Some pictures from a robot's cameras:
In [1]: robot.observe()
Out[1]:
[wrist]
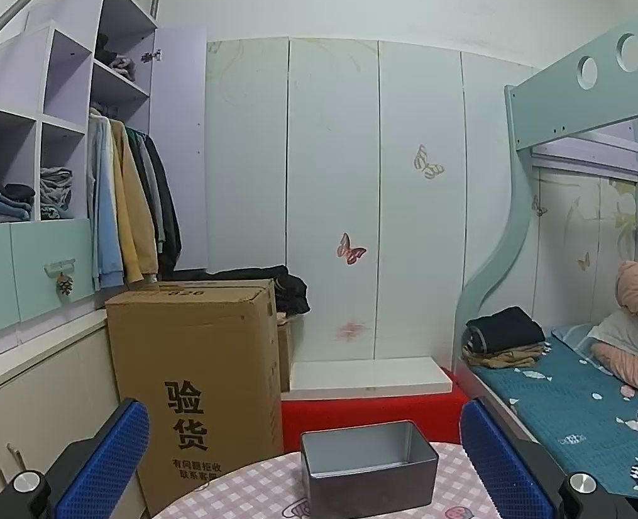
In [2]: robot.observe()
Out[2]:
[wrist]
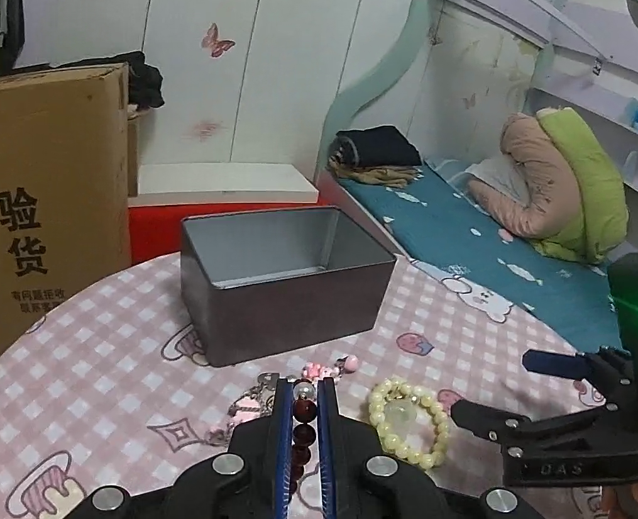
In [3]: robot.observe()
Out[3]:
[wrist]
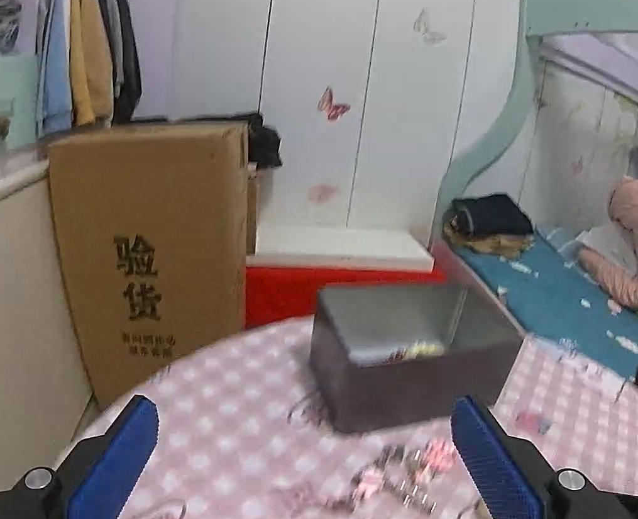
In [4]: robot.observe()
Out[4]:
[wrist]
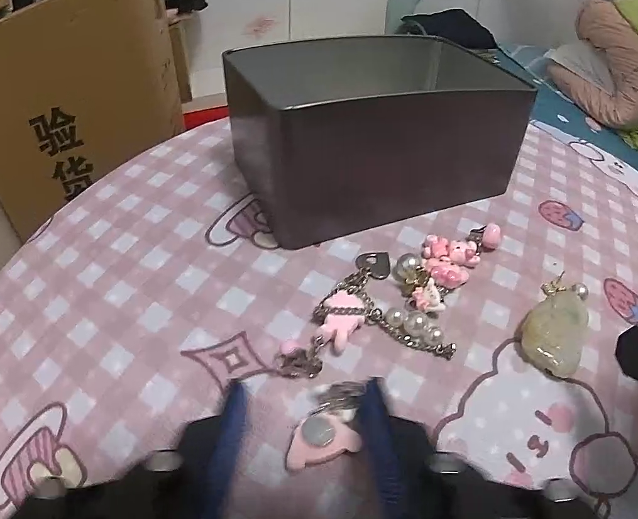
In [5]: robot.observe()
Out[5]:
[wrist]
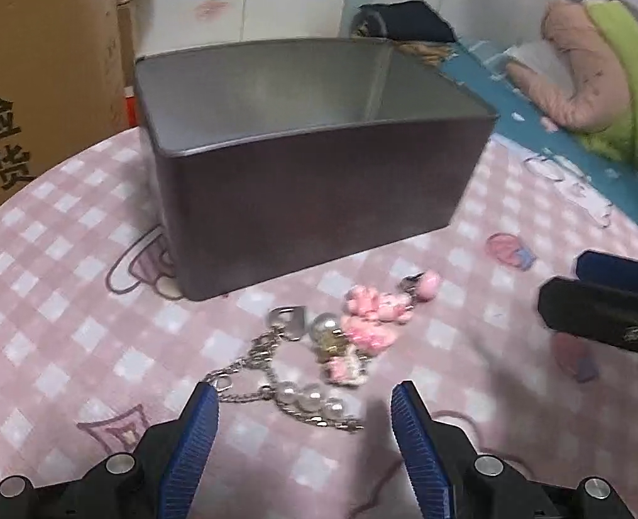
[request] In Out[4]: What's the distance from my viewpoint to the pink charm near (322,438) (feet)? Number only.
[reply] 0.4
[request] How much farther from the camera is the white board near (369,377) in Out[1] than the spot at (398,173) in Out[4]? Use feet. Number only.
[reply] 4.4
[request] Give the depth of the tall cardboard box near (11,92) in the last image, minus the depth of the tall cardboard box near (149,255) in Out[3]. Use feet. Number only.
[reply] -1.1
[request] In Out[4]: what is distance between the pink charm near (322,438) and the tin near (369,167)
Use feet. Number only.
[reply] 0.4
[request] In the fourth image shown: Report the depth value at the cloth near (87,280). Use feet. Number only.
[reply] 0.5
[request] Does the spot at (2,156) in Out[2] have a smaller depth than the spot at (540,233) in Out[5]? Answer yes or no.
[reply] no
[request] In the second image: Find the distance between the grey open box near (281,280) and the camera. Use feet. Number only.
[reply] 0.8
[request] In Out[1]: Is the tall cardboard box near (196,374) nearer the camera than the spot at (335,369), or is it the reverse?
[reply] tall cardboard box near (196,374)
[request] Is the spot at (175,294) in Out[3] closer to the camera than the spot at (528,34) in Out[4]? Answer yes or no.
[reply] yes
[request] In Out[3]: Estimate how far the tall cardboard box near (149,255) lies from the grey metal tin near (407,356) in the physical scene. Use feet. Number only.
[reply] 2.4
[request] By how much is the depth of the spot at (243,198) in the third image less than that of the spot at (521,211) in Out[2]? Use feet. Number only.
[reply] 1.3
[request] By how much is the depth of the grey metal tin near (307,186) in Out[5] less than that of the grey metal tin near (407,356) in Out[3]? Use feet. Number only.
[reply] 0.3
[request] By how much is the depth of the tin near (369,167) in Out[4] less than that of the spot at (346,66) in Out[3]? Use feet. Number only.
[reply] 4.0
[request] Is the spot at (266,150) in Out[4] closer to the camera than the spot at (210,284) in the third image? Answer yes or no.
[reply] yes
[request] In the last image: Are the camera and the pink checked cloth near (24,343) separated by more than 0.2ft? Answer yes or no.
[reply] yes
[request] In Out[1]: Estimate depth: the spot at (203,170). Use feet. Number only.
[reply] 5.2
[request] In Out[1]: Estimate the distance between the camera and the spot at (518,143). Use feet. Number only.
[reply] 5.2
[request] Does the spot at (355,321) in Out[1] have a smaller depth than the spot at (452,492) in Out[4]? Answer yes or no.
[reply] no
